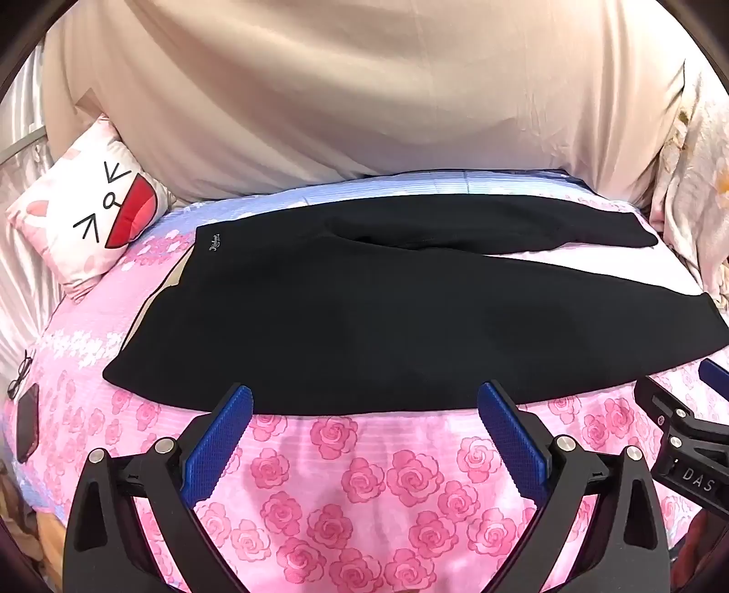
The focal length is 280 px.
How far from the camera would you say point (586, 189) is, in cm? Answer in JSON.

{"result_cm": 45.6}

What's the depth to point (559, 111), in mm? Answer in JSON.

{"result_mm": 327}

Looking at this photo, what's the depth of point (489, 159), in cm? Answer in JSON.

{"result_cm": 45.2}

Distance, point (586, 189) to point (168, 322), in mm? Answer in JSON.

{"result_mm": 815}

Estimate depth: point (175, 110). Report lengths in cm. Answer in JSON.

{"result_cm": 34.9}

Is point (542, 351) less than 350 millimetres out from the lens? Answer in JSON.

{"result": true}

